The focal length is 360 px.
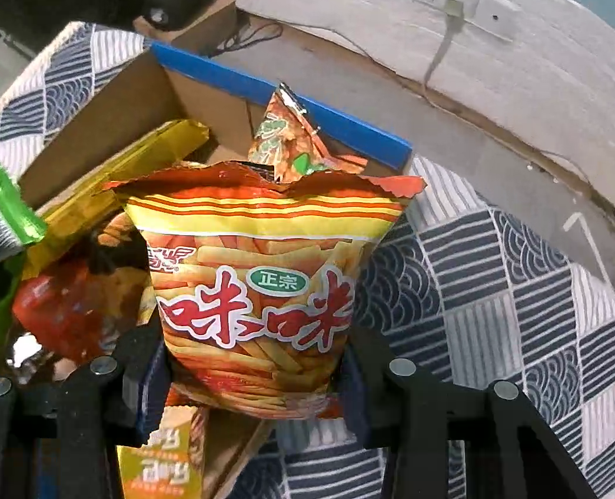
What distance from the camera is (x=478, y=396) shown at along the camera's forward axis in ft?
0.250

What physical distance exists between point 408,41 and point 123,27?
708 millimetres

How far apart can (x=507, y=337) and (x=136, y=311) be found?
282 millimetres

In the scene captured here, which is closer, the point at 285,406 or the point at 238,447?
the point at 285,406

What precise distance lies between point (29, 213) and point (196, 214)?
0.275 ft

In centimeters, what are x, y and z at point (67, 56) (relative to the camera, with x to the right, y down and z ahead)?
(-31.3, -25.3, 35.3)

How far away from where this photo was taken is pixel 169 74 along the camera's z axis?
10.40 inches

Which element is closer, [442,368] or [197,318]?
[197,318]

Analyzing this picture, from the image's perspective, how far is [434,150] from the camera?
0.761m

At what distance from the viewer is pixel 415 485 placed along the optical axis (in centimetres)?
5.0

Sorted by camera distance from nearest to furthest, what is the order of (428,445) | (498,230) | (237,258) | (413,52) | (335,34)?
1. (428,445)
2. (237,258)
3. (498,230)
4. (413,52)
5. (335,34)

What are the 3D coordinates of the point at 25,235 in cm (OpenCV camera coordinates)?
(-10.5, -0.2, 10.7)

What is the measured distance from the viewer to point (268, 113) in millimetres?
219

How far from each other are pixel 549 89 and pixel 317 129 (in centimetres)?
66.2

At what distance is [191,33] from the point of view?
2.439ft

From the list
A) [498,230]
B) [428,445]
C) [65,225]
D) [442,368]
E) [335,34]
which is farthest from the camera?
[335,34]

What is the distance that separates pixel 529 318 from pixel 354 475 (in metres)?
0.192

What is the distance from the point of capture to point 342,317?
0.091m

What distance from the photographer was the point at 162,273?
83mm

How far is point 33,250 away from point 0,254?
10.5 cm

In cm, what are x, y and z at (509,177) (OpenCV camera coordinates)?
(47.6, -15.1, 73.9)

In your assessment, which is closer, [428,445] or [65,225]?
[428,445]

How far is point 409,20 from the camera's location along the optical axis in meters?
0.636
